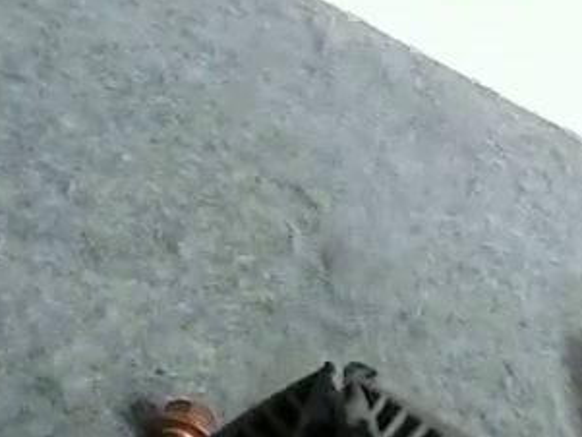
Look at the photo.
The nearer to the camera, of point (569,173) and point (437,260), is point (437,260).
Point (62,325) sits 25.3 cm from the camera.
Point (530,401) sits 33.8 cm from the camera.
